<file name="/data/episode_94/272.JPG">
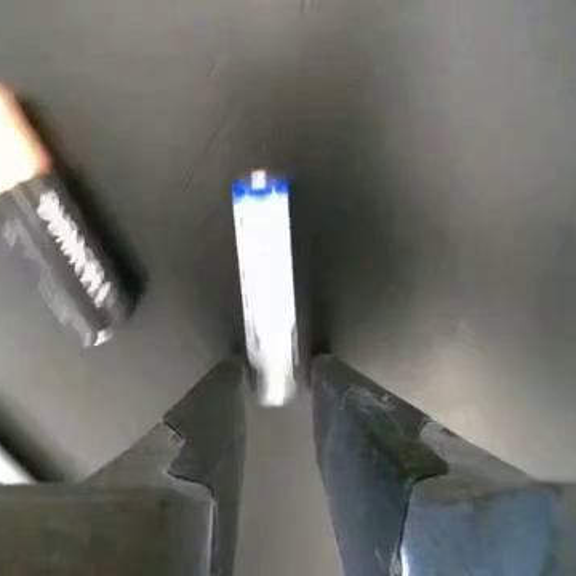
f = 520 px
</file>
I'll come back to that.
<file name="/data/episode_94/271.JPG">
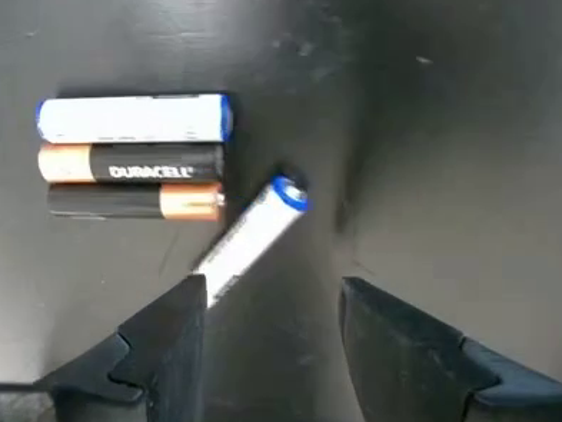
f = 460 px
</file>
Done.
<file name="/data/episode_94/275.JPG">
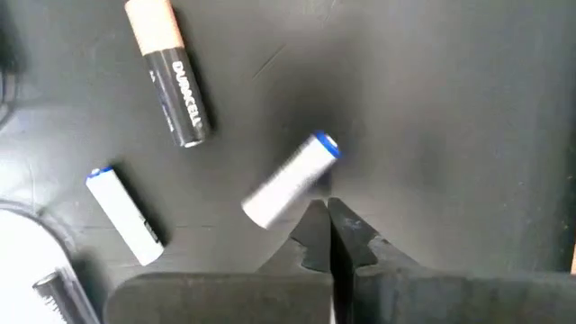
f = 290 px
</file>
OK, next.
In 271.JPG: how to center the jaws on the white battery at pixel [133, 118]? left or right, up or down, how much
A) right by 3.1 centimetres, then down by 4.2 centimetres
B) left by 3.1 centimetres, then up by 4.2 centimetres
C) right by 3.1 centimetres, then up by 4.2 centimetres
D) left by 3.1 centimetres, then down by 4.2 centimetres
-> B) left by 3.1 centimetres, then up by 4.2 centimetres
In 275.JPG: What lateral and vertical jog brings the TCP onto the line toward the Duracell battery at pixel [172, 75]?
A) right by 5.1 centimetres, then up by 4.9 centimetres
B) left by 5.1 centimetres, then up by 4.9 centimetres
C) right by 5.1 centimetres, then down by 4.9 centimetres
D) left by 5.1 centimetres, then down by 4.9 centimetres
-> B) left by 5.1 centimetres, then up by 4.9 centimetres
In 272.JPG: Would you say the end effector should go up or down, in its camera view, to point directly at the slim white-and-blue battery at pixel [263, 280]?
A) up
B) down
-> A) up
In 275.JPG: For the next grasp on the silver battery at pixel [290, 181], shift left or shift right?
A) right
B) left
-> B) left
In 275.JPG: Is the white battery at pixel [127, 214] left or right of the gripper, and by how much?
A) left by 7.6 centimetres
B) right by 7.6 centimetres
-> A) left by 7.6 centimetres
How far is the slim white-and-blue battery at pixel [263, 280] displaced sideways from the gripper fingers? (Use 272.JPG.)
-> left by 0.3 centimetres
